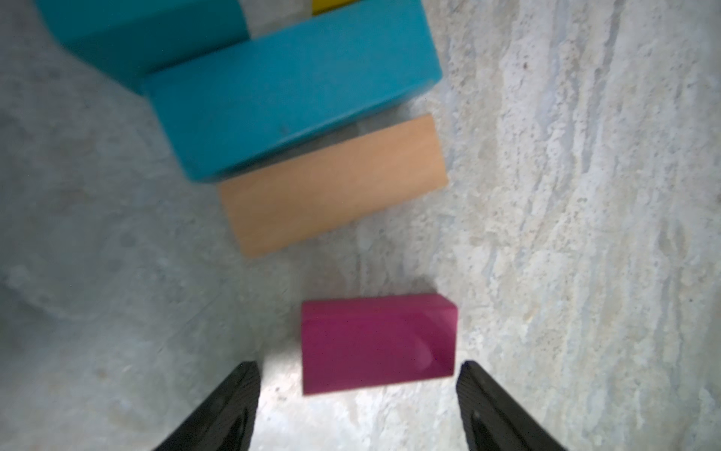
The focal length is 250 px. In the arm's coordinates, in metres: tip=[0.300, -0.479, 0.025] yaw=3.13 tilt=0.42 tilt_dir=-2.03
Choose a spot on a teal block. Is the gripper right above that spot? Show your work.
Teal block: at (371, 63)
Spot straight below the gripper: (355, 373)
Error right in the image ≈ 0.004 m
Error up in the image ≈ 0.100 m
Image right, in the arm's axes = (cos(yaw), sin(yaw)) = (cos(3.13), sin(3.13)) = (-1.000, 0.012)
Image up, in the arm's axes = (-sin(yaw), cos(yaw)) = (-0.012, -1.000)
Move = error right × image right + error up × image up = 0.004 × (-1.000, 0.012) + 0.100 × (-0.012, -1.000) = (-0.005, -0.100) m
Target = tip + move = (0.300, -0.479) + (-0.005, -0.100) = (0.295, -0.579) m
Distance to move = √((-0.005)² + (-0.100)²) = 0.100 m
Lined up (within 0.02 m)? 0.100 ≥ 0.02, so no
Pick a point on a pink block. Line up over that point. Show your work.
Pink block: at (371, 340)
Spot straight below the gripper: (355, 373)
Error right in the image ≈ 0.005 m
Error up in the image ≈ 0.013 m
Image right, in the arm's axes = (cos(yaw), sin(yaw)) = (cos(3.13), sin(3.13)) = (-1.000, 0.012)
Image up, in the arm's axes = (-sin(yaw), cos(yaw)) = (-0.012, -1.000)
Move = error right × image right + error up × image up = 0.005 × (-1.000, 0.012) + 0.013 × (-0.012, -1.000) = (-0.005, -0.013) m
Target = tip + move = (0.300, -0.479) + (-0.005, -0.013) = (0.295, -0.492) m
Distance to move = √((-0.005)² + (-0.013)²) = 0.014 m
Lined up to begin with (within 0.02 m)? 0.014 < 0.02, so yes
